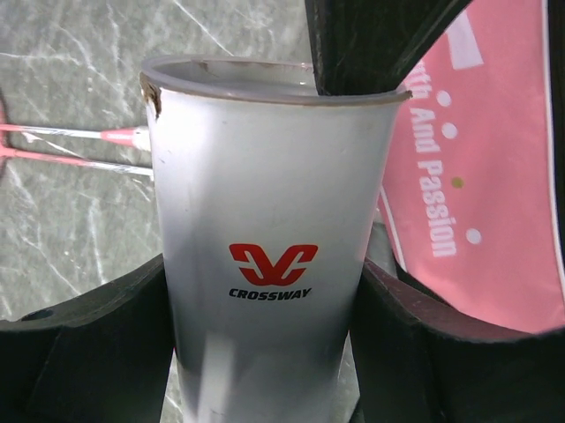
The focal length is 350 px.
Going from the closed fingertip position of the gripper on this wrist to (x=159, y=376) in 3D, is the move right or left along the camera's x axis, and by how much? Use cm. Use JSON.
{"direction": "left", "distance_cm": 3.3}

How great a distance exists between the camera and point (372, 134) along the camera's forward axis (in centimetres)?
7.9

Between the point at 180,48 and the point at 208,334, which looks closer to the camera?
the point at 208,334

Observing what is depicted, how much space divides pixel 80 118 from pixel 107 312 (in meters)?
0.352

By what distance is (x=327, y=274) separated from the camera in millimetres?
92

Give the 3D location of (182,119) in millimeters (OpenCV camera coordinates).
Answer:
(-21, -20, 74)

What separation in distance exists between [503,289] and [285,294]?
0.208 meters

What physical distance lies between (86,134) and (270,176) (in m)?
0.331

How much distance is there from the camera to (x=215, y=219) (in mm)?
81

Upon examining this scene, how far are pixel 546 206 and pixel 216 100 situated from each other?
25.8 cm

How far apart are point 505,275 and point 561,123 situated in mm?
118

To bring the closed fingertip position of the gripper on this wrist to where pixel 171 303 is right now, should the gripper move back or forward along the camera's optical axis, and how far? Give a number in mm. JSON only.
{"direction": "back", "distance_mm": 40}

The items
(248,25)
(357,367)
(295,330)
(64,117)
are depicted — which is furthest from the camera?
(64,117)

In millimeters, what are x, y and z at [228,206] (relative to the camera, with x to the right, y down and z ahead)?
(-12, -2, 79)

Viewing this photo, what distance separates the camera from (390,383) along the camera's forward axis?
84 millimetres

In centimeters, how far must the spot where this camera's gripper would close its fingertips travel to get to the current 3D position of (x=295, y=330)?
5.6

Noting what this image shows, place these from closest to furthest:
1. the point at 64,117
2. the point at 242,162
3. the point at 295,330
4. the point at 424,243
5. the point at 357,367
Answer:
the point at 242,162
the point at 295,330
the point at 357,367
the point at 424,243
the point at 64,117

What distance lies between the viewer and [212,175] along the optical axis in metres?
0.077

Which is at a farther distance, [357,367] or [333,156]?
[357,367]

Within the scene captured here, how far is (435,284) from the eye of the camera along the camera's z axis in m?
0.236

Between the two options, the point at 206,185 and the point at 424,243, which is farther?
the point at 424,243

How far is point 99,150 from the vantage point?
0.353 m

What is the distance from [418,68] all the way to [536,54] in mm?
85

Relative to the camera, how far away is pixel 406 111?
248 millimetres

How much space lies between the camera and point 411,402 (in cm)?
7.2

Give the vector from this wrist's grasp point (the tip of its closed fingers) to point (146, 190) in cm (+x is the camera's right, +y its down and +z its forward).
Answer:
(-12.6, -4.0, 19.0)

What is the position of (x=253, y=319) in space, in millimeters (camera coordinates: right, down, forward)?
(-7, 28, 92)
